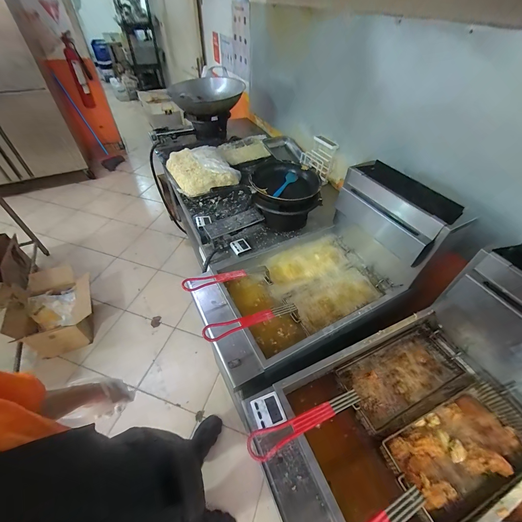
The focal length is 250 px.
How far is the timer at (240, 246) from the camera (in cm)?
102.3
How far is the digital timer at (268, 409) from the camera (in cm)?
58.5
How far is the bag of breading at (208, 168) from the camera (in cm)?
135.3
